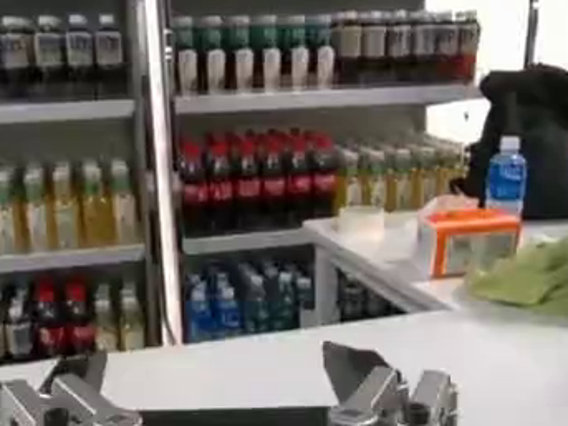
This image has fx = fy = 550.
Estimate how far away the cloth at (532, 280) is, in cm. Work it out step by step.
True size ≈ 9.5 cm
Edges: (522, 247), (542, 312)
Size in pixels = √((542 - 522)² + (312 - 247)²) = 68 px
Depth = focal length × true size / size in pixels = 550 × 9.5 / 68 = 76.8 cm
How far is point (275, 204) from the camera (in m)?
1.466
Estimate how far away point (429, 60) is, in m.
1.504
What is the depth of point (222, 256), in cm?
165.7
